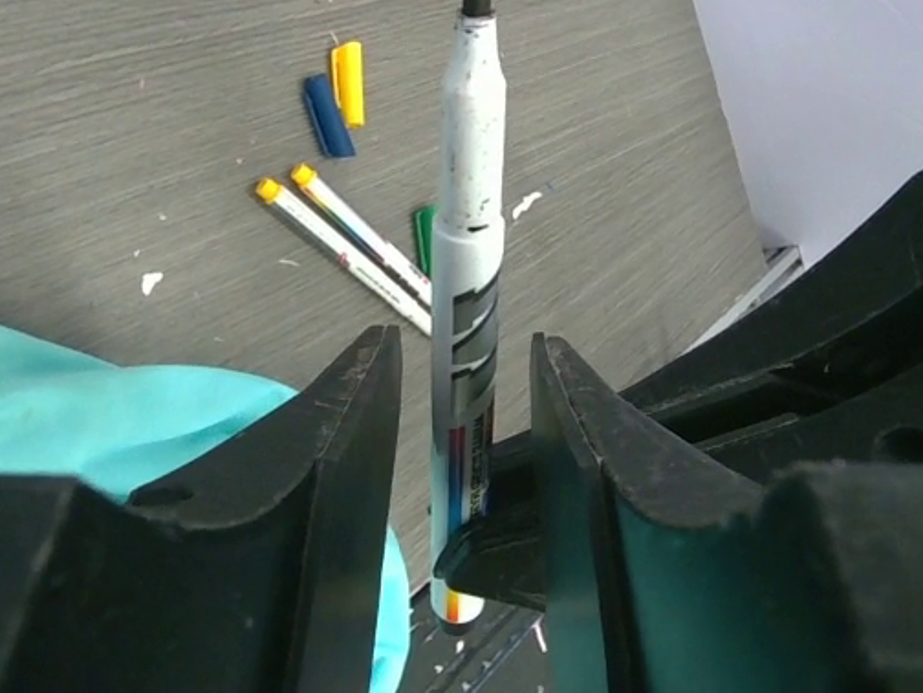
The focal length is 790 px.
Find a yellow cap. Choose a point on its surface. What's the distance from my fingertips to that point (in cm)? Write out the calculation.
Where the fingertips would meet: at (459, 353), depth ≈ 14.9 cm
Yellow cap: at (350, 52), depth ≈ 38.9 cm
Forward = object depth - fingertip depth = 38.9 - 14.9 = 24.0 cm
Right of the fingertips ≈ -5.7 cm
Down from the fingertips ≈ -11.9 cm
Total distance = sqrt(forward^2 + right^2 + down^2) = sqrt(24.0^2 + (-5.7)^2 + (-11.9)^2) = 27.4 cm
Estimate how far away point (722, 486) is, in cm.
7.7
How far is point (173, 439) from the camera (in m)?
0.295
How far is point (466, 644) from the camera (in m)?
0.408
